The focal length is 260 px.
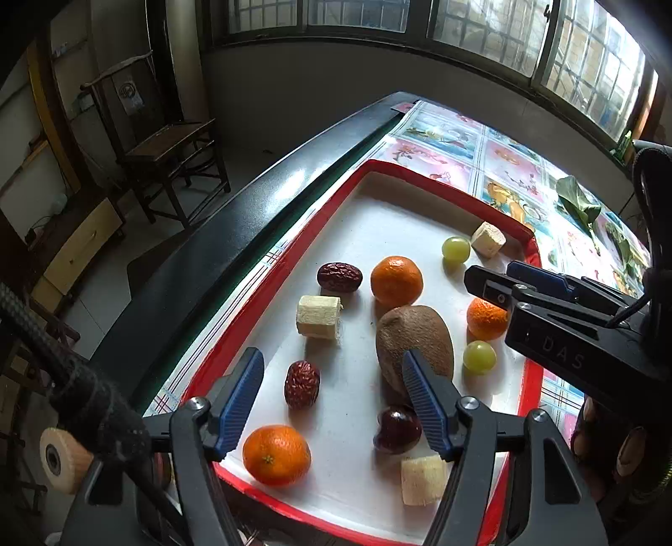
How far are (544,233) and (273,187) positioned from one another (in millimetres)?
341

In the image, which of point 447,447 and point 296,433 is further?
point 296,433

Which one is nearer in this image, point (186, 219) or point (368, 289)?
point (368, 289)

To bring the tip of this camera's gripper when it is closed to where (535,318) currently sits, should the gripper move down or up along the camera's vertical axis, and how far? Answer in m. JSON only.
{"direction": "up", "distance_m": 0.022}

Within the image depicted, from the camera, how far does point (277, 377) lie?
0.498 ft

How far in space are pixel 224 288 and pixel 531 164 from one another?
542 mm

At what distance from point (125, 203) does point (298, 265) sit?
5.548ft

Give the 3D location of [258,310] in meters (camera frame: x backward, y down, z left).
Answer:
(-0.163, 0.017, 0.048)

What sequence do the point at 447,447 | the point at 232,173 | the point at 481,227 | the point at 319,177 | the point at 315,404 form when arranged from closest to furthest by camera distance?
1. the point at 447,447
2. the point at 315,404
3. the point at 481,227
4. the point at 319,177
5. the point at 232,173

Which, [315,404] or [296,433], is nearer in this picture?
[296,433]

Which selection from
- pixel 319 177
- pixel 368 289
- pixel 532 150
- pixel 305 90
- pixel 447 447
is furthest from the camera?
pixel 305 90

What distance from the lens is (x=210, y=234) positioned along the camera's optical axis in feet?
0.686

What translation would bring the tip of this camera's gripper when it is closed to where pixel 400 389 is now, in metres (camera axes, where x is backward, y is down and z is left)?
(-0.001, 0.023, -0.037)

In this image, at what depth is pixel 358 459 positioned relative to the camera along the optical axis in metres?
0.127

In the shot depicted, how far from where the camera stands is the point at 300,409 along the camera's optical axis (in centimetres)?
13.6

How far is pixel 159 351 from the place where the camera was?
0.489ft

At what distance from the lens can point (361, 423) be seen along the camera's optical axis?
0.457ft

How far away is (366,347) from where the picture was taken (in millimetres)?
166

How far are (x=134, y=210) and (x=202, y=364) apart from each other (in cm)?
171.1

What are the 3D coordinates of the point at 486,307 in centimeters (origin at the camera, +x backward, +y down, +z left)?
(-15.5, 1.6, -10.5)

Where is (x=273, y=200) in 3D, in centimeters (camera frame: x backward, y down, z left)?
(-23.4, -8.0, 5.7)

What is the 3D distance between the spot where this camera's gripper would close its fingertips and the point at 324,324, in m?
0.022

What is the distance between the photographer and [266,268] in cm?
20.0

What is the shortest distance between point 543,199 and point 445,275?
0.299 metres

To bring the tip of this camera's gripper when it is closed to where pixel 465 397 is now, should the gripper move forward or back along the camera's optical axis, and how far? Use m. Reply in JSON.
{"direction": "back", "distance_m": 0.058}

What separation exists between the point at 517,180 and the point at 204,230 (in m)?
0.452

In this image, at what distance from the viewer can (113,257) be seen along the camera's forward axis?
1054 millimetres
